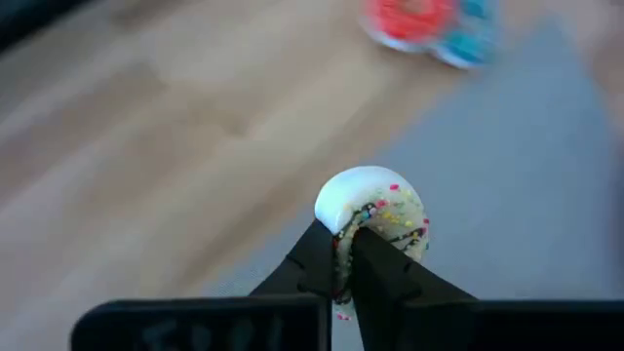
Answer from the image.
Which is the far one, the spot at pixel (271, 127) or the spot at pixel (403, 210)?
the spot at pixel (271, 127)
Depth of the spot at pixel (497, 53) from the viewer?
roughly 22.9cm
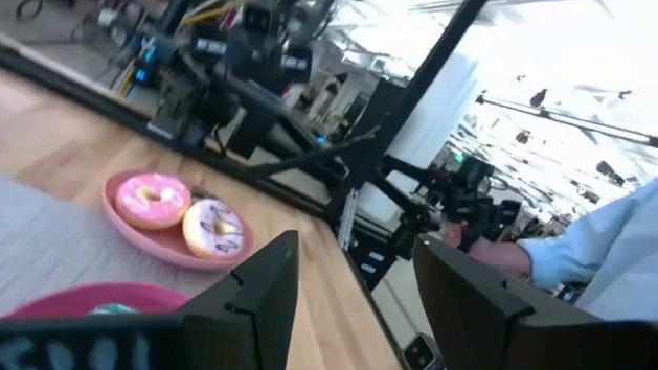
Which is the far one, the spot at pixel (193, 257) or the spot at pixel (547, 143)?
the spot at pixel (547, 143)
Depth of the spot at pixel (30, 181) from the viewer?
roughly 32.1cm
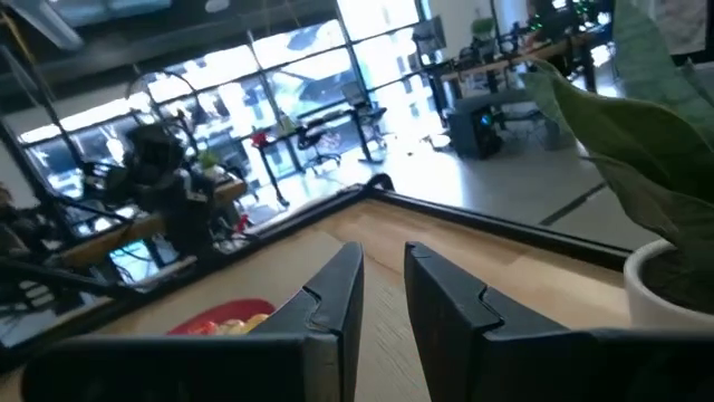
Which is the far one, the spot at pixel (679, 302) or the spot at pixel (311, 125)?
the spot at pixel (311, 125)
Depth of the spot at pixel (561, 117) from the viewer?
roughly 24.6cm
